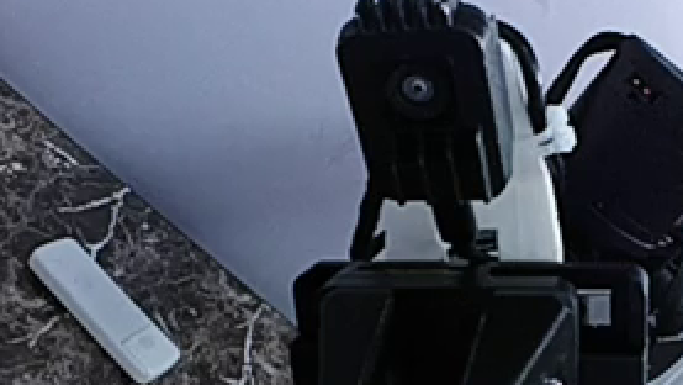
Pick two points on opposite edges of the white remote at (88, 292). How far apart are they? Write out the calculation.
Real span: about 13.3 cm
Edge pixels: (44, 245), (162, 371)
Apparent span = sqrt((162 - 44)^2 + (371 - 245)^2) = 173 px
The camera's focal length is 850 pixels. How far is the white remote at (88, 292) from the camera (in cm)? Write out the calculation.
Depth = focal length * real span / apparent span = 850 * 13.3 / 173 = 65.3 cm
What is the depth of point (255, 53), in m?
0.818
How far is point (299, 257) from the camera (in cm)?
88.7
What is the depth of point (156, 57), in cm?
83.5
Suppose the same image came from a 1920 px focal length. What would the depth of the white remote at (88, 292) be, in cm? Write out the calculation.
Depth = focal length * real span / apparent span = 1920 * 13.3 / 173 = 147.6 cm
